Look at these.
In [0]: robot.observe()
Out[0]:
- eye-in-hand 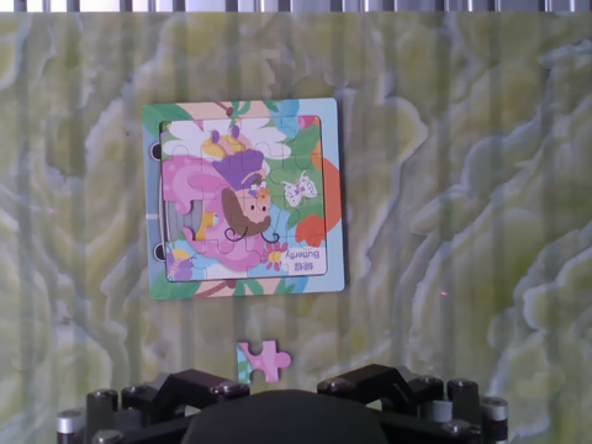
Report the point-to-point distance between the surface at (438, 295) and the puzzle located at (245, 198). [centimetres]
16.5cm

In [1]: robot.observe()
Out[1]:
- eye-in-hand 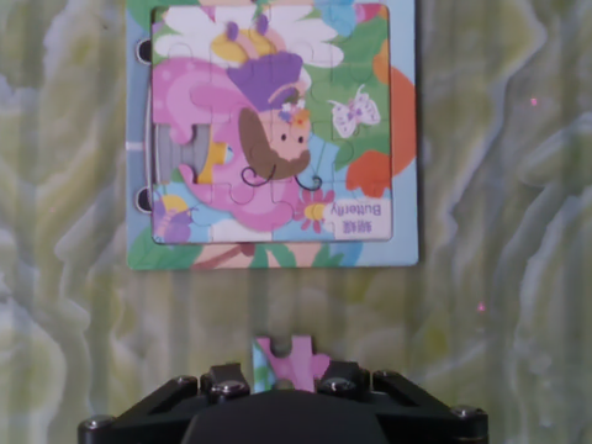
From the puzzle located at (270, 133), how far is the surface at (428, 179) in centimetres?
8.4cm

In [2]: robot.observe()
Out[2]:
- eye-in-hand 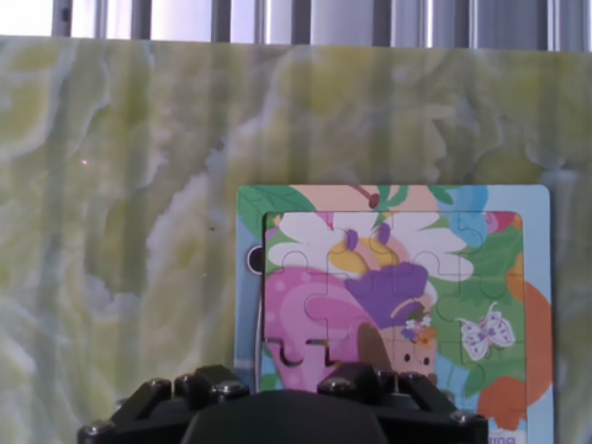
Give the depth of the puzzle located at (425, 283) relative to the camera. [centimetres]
26.0cm

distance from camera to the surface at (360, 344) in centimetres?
25.9cm

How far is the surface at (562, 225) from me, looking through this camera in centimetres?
26.6cm

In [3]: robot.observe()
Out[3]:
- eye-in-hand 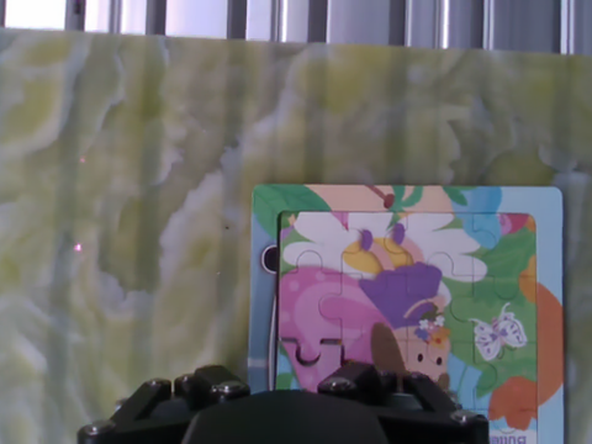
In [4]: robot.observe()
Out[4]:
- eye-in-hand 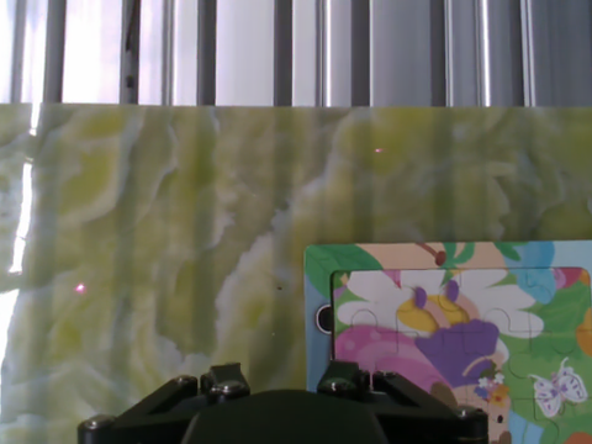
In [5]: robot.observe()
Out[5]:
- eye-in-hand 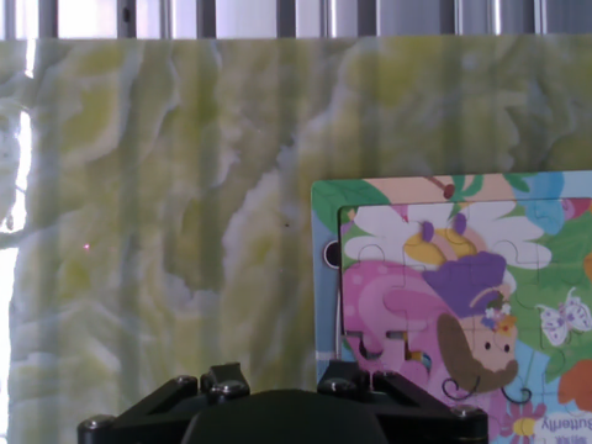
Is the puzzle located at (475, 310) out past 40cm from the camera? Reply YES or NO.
NO

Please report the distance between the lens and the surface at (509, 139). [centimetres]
26.9cm

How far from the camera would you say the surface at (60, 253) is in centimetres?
27.6cm

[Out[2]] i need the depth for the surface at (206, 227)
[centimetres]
26.9cm

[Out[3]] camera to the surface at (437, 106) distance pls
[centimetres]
27.1cm

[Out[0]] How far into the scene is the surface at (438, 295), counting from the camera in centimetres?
42.6cm

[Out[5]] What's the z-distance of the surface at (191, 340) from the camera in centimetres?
27.3cm

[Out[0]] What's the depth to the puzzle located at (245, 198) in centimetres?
41.8cm

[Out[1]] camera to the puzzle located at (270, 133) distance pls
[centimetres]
28.2cm

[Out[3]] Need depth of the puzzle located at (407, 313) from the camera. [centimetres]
26.1cm

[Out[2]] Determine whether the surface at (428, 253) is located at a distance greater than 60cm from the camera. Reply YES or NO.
NO

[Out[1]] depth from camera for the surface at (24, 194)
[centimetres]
28.6cm

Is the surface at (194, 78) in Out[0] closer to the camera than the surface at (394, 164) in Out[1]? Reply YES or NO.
NO

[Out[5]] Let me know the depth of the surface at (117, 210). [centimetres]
27.5cm

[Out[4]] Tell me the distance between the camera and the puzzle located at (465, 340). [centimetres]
26.3cm

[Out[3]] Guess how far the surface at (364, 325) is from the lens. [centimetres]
26.2cm

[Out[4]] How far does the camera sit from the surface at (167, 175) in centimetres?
28.1cm

